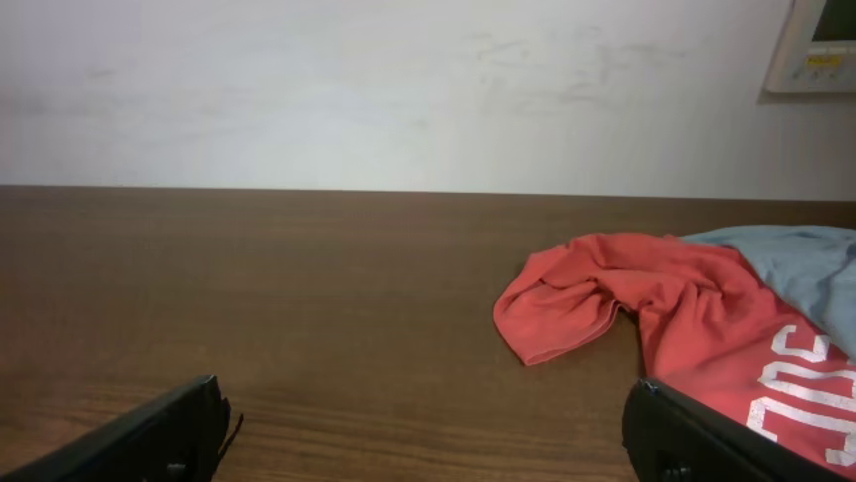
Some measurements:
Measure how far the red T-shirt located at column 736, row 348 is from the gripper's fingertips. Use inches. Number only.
12.3
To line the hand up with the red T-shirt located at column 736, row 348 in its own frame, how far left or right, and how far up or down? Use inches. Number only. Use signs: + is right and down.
(8.8, 5.0)
